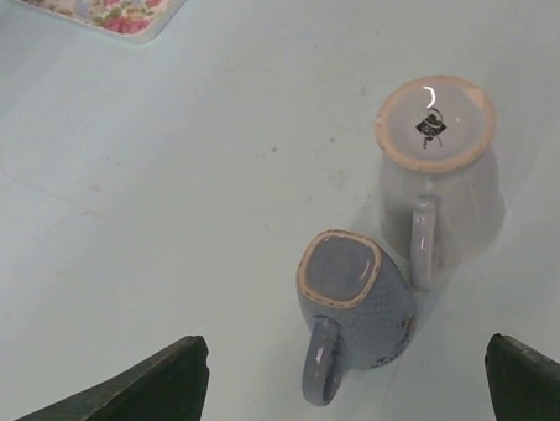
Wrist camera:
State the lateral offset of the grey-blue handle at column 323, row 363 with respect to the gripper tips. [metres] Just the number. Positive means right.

-0.013

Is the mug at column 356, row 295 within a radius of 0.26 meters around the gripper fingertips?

Yep

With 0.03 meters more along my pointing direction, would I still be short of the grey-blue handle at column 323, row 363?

Yep

